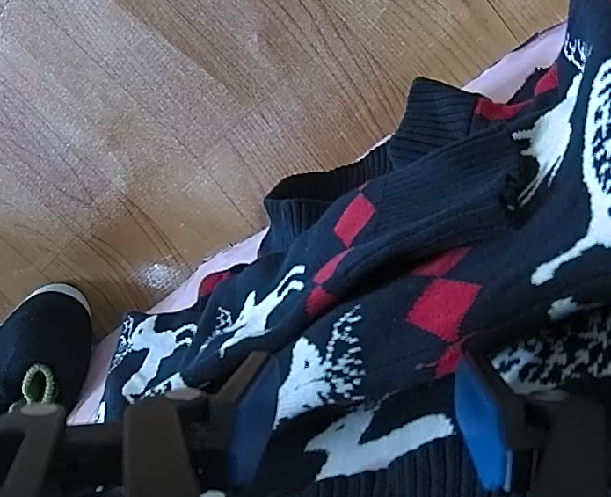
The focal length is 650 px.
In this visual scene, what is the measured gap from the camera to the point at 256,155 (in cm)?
47.1

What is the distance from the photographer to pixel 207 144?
18.81 inches

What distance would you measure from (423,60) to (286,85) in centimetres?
9.4

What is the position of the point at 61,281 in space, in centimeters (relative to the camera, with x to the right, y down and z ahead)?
(-24.2, 3.4, 62.3)

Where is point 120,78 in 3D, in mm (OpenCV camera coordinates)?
(-138, -123, 462)

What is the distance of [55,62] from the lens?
18.42 inches

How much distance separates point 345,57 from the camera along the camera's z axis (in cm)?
40.3

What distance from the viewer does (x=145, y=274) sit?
582mm

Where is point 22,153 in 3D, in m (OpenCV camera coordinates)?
(-0.249, -0.080, 0.536)

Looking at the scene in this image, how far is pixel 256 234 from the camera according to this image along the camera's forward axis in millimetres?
516

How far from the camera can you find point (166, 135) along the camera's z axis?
19.03 inches

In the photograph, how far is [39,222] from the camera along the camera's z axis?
1.908 ft

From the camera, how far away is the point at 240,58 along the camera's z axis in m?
0.426
